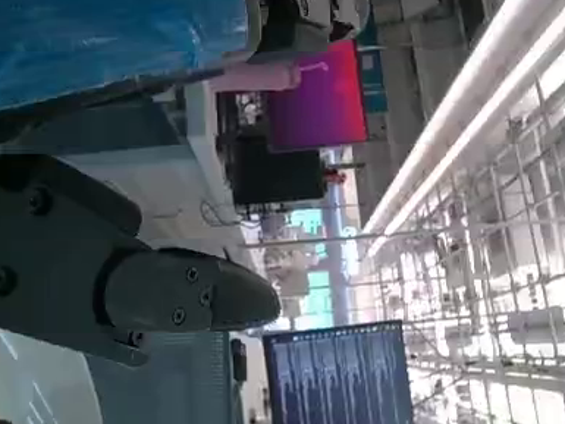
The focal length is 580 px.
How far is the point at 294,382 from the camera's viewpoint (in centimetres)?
143.7

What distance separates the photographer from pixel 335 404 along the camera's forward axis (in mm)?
1432

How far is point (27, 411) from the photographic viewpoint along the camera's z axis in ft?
1.241

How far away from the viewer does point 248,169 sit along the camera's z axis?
2152mm
